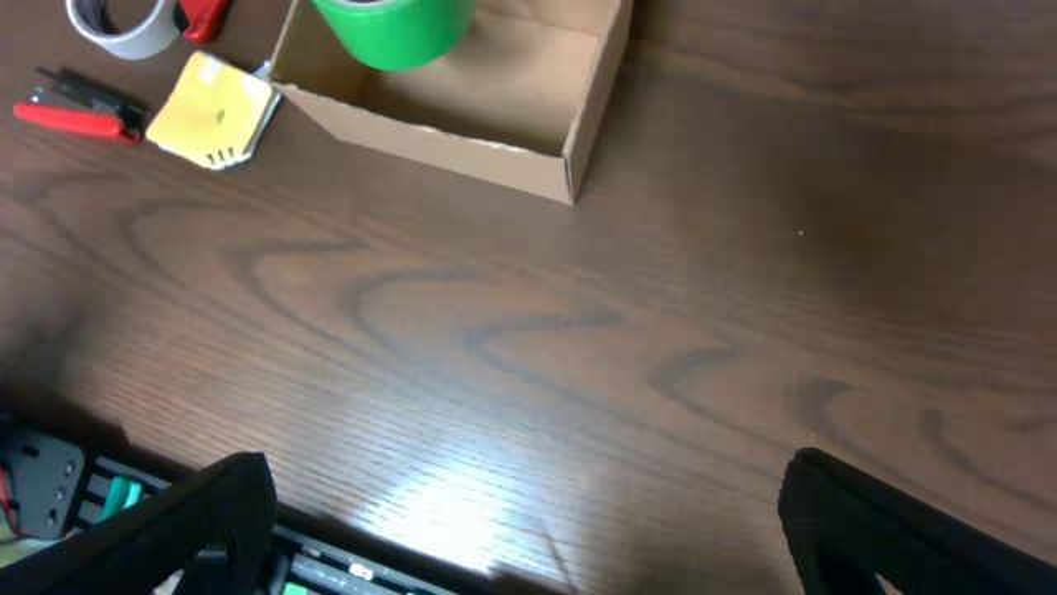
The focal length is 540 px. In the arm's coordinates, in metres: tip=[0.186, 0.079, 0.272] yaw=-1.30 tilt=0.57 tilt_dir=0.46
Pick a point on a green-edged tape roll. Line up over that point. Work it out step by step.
Green-edged tape roll: at (398, 33)
Going straight down, the gripper lands at: (574, 398)
Error right in the image ≈ -0.083 m
Error up in the image ≈ 0.189 m
Image right, in the arm's axes = (cos(yaw), sin(yaw)) = (cos(-1.30), sin(-1.30)) = (0.267, -0.964)
Image up, in the arm's axes = (-sin(yaw), cos(yaw)) = (0.964, 0.267)
Move = error right × image right + error up × image up = -0.083 × (0.267, -0.964) + 0.189 × (0.964, 0.267) = (0.160, 0.130) m
Target = tip + move = (0.186, 0.079) + (0.160, 0.130) = (0.346, 0.209) m
Distance to move = √(0.160² + 0.130²) = 0.206 m
Lined up to begin with (within 0.02 m)? 0.206 ≥ 0.02, so no
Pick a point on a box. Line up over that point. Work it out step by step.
Box: at (489, 114)
Going straight down, the gripper lands at: (574, 398)
Error right in the image ≈ -0.062 m
Error up in the image ≈ 0.208 m
Image right, in the arm's axes = (cos(yaw), sin(yaw)) = (cos(-1.30), sin(-1.30)) = (0.267, -0.964)
Image up, in the arm's axes = (-sin(yaw), cos(yaw)) = (0.964, 0.267)
Move = error right × image right + error up × image up = -0.062 × (0.267, -0.964) + 0.208 × (0.964, 0.267) = (0.184, 0.115) m
Target = tip + move = (0.186, 0.079) + (0.184, 0.115) = (0.370, 0.194) m
Distance to move = √(0.184² + 0.115²) = 0.217 m
Lined up to begin with (within 0.02 m)? 0.217 ≥ 0.02, so no
